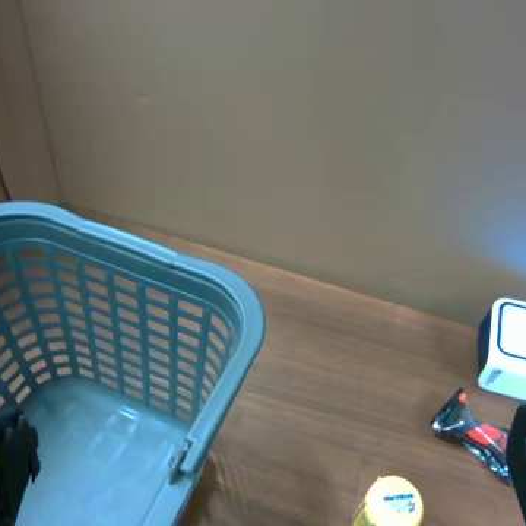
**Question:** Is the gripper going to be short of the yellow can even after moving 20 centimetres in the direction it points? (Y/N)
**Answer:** Y.

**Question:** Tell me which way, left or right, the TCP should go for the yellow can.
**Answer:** Right.

